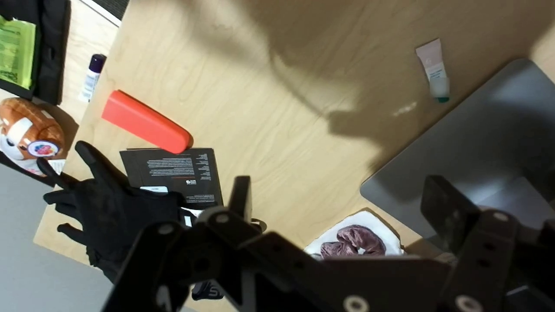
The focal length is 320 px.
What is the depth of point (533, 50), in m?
0.331
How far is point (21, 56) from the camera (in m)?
0.433
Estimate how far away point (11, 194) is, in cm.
133.0
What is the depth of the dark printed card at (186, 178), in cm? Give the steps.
Physical size ≈ 12.7 cm
Endpoints: (128, 178), (219, 178)
Size in the image = 219 - 128 = 91 px
Distance = focal length * physical size / size in the image = 320 * 12.7 / 91 = 44.7 cm
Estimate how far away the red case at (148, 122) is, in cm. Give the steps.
Physical size ≈ 4.1 cm
Endpoints: (141, 138), (155, 110)
Size in the image = sqrt((155 - 141)^2 + (138 - 110)^2) = 31 px
Distance = focal length * physical size / size in the image = 320 * 4.1 / 31 = 42.3 cm
